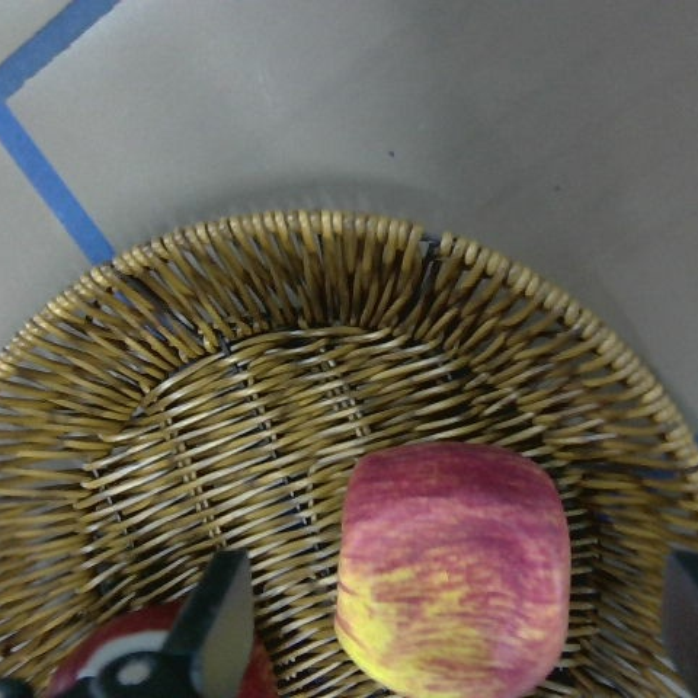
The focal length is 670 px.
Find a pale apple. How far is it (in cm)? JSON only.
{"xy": [452, 567], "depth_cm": 16.2}
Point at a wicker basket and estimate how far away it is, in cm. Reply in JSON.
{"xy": [208, 380], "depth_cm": 22.0}
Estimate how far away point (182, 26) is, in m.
0.214
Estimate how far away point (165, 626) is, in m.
0.201
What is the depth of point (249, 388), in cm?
22.0
